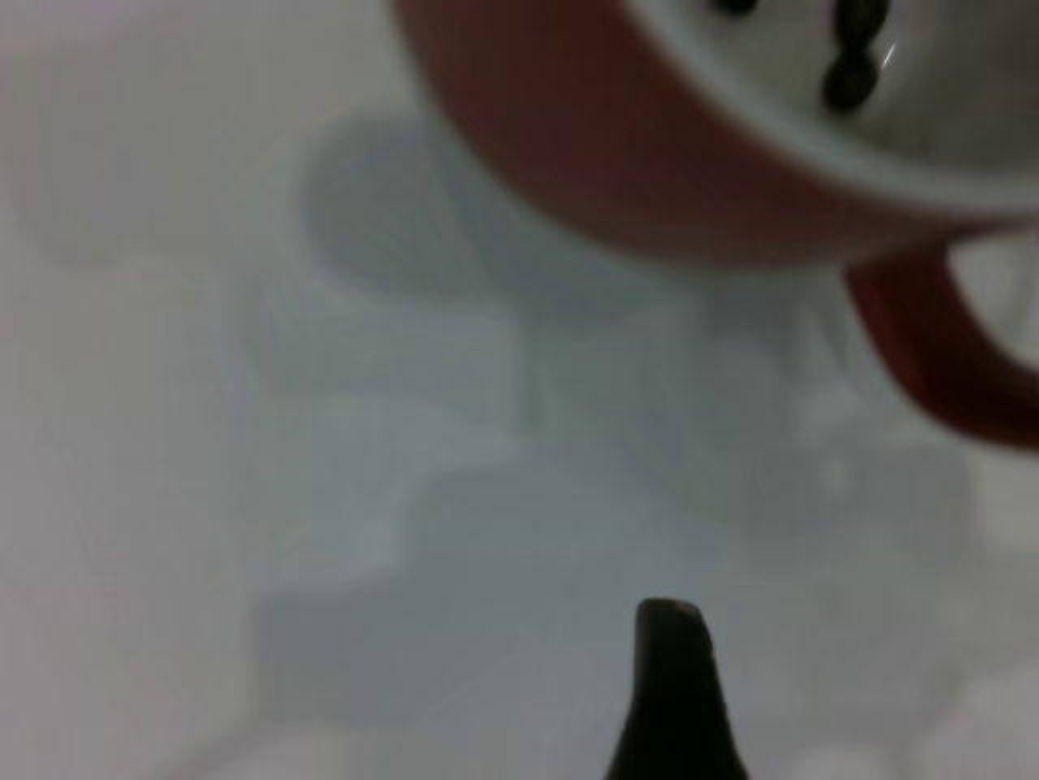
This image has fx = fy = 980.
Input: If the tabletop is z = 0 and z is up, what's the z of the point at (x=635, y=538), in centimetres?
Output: It's 0.0 centimetres up.
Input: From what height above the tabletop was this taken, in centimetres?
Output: It's 16.2 centimetres up.
